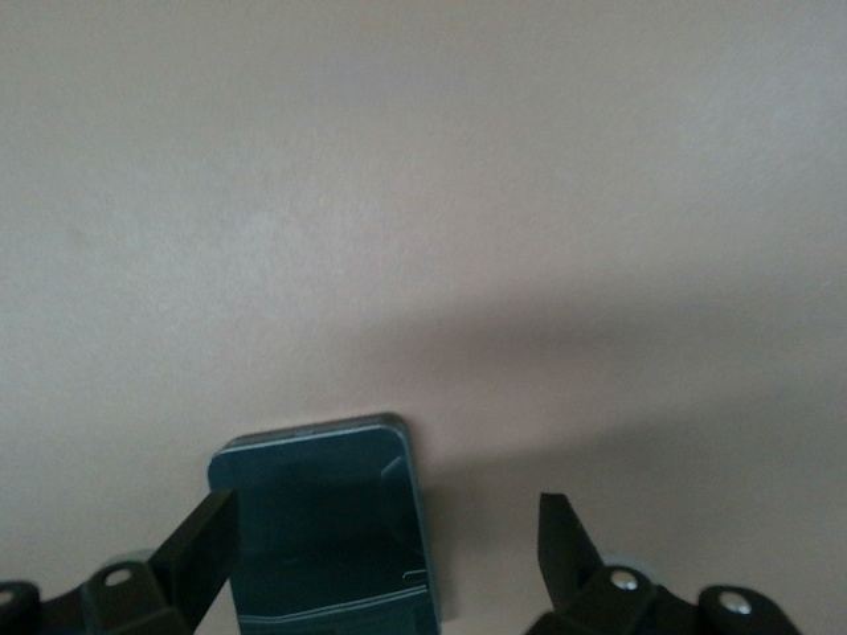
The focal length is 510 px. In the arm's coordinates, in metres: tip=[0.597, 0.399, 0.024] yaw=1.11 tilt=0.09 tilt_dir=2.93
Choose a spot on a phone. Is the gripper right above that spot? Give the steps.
Phone: at (332, 523)
Going straight down, the gripper lands at: (396, 487)
Offset right in the picture ≈ -0.024 m
Offset up in the picture ≈ -0.013 m
Picture right, in the arm's axes = (cos(yaw), sin(yaw)) = (cos(1.11), sin(1.11)) = (0.445, 0.896)
Picture up, in the arm's axes = (-sin(yaw), cos(yaw)) = (-0.896, 0.445)
Move = offset right × picture right + offset up × picture up = -0.024 × (0.445, 0.896) + (-0.013) × (-0.896, 0.445) = (0.001, -0.027) m
New position = tip + move = (0.597, 0.399) + (0.001, -0.027) = (0.598, 0.372) m
Distance to move = √(0.001² + (-0.027)²) = 0.027 m
Lined up (within 0.02 m)? 0.027 ≥ 0.02, so no
